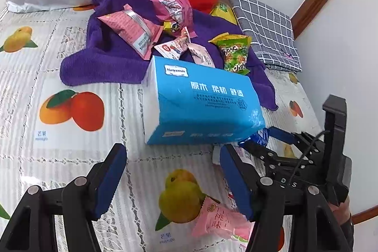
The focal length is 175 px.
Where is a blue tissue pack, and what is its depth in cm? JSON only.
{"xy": [199, 100], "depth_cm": 18.1}
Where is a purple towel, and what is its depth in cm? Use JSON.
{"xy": [108, 58], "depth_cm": 19.6}
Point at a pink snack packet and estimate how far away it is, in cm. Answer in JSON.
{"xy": [218, 222], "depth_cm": 14.5}
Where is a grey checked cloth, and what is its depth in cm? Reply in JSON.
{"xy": [264, 29], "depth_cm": 45.7}
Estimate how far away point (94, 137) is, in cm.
17.7
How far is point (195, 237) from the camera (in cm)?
15.1
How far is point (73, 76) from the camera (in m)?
0.189
